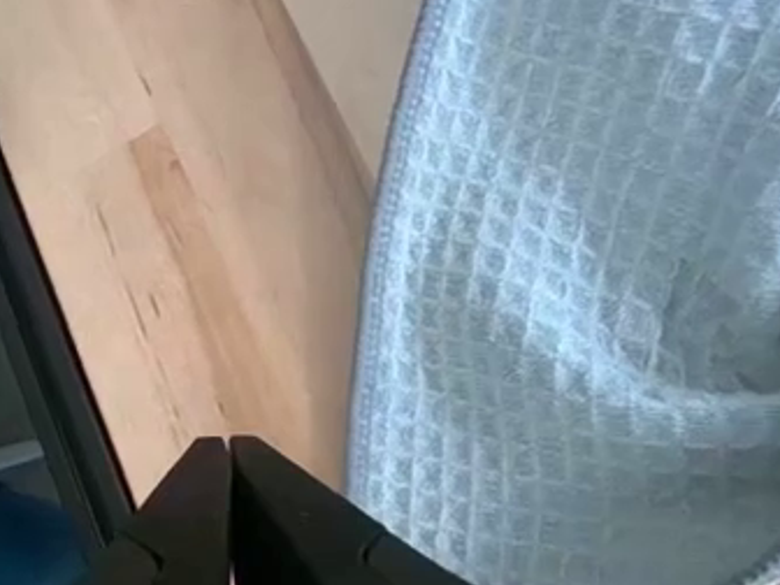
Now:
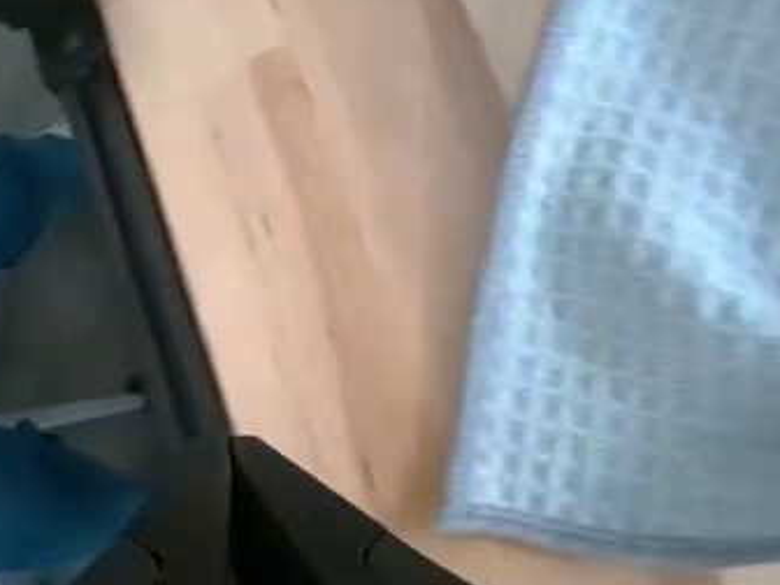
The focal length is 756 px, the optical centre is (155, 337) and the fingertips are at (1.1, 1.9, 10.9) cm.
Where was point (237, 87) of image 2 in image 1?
[117, 168]
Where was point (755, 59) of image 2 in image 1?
[587, 133]
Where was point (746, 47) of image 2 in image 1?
[578, 123]
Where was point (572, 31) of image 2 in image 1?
[420, 111]
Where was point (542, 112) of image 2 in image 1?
[400, 189]
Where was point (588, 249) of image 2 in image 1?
[453, 321]
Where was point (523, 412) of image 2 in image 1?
[408, 480]
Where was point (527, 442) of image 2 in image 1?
[413, 510]
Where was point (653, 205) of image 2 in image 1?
[507, 278]
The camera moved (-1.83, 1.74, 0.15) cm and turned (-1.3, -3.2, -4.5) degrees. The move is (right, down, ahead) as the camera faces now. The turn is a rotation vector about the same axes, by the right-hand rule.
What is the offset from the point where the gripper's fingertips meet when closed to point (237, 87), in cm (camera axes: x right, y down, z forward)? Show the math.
Same point in image 1: (117, 168)
Lens distortion: small
With the camera's turn undone = (117, 168) rotated by (1.3, 3.2, 4.5) degrees = (173, 149)
Disparity in x = 173 − 237 = -64 px
Pixels from centre = 173 − 155 = 18 px
Depth = (focal length × move right − pixels from centre × move ahead) / disparity = (756 × (-1.83) − 18 × 0.15) / (-64) = (-1383.48 − 2.7) / (-64) = -1386.18 / (-64) = 21.7 cm
Right of the camera = (x − centre x) × depth / focal length = (237 − 155) × 21.7 / 756 = 2.4 cm
Down from the camera = (y − centre y) × depth / focal length = (87 − 337) × 21.7 / 756 = -7.2 cm
From the fingertips = (right, down, depth) − fingertips = (2.4, -7.2, 21.7) − (1.1, 1.9, 10.9) = (1.3, -9.1, 10.8) cm
If I closed now, would that point be between the fingertips? no
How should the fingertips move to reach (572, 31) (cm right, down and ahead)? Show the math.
Same point in image 1: (420, 111)
Lens distortion: small
With the camera's turn undone = (420, 111) rotated by (1.3, 3.2, 4.5) degrees = (489, 111)
Disparity in x = 489 − 572 = -83 px
Pixels from centre = 489 − 155 = 334 px
Depth = (focal length × move right − pixels from centre × move ahead) / disparity = (756 × (-1.83) − 334 × 0.15) / (-83) = (-1383.48 − 50.1) / (-83) = -1433.58 / (-83) = 17.3 cm
Right of the camera = (x − centre x) × depth / focal length = (572 − 155) × 17.3 / 756 = 9.5 cm
Down from the camera = (y − centre y) × depth / focal length = (31 − 337) × 17.3 / 756 = -7.0 cm
From the fingertips = (right, down, depth) − fingertips = (9.5, -7.0, 17.3) − (1.1, 1.9, 10.9) = (8.4, -8.9, 6.4) cm
If I closed now, would that point be between the fingertips? no
